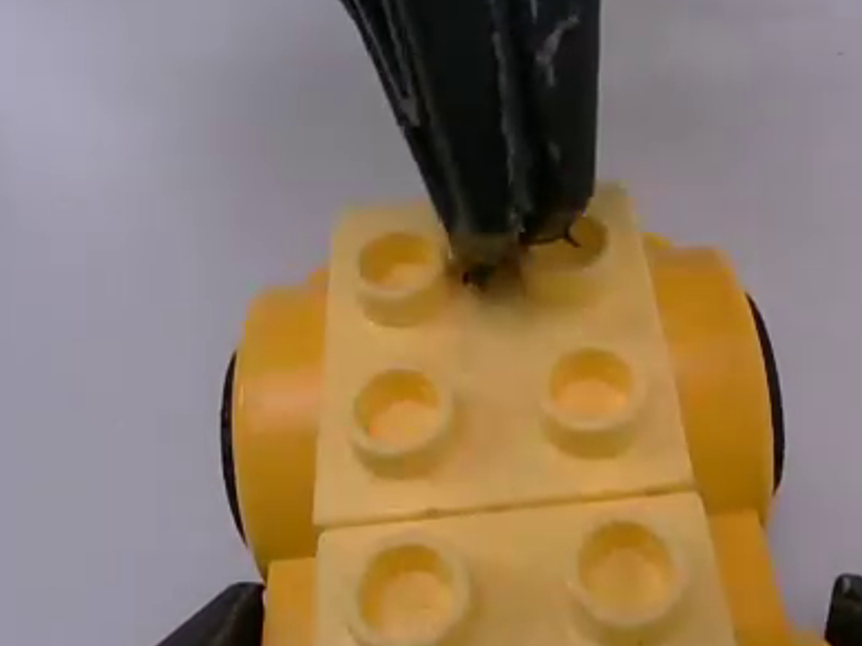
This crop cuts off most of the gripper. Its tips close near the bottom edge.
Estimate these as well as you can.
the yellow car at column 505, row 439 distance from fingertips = 3 centimetres
